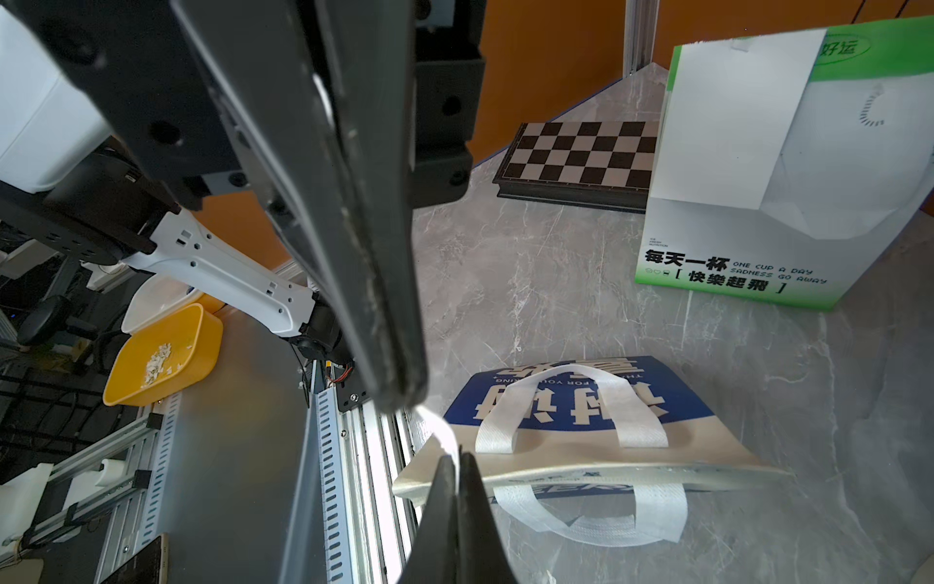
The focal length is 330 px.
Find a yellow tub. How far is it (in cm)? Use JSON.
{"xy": [198, 364], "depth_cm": 67.4}
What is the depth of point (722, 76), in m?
0.28
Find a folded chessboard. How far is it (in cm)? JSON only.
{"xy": [575, 157], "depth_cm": 58.0}
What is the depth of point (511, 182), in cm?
60.9
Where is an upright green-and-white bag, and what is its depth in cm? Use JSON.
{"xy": [733, 262], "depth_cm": 37.6}
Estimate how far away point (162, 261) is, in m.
0.34
